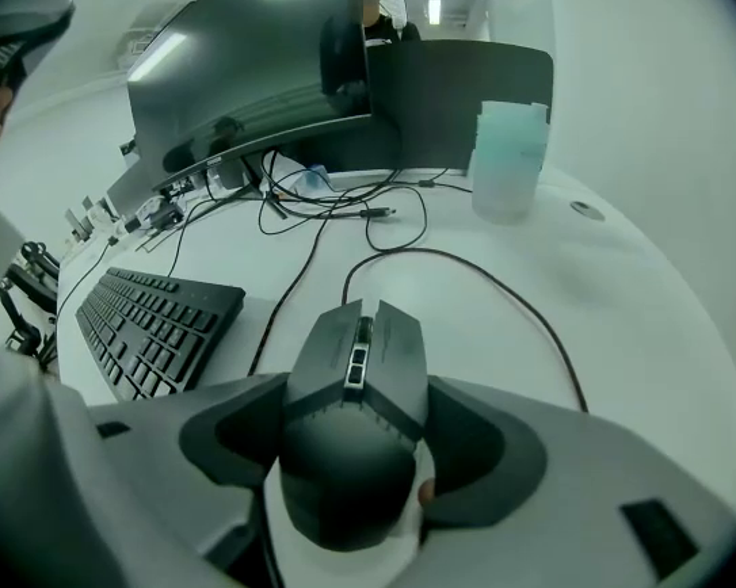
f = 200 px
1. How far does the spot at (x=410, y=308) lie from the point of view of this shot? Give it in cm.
Maybe 15.6 centimeters.
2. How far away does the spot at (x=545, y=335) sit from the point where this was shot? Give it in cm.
Close to 12.2 centimeters.
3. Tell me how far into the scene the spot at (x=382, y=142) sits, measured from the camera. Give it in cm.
33.8 centimeters, roughly.
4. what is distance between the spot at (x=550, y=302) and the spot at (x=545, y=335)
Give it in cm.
Around 3.5 centimeters.
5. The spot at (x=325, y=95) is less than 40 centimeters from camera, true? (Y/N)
Y
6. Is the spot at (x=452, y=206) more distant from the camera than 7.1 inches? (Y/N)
Y
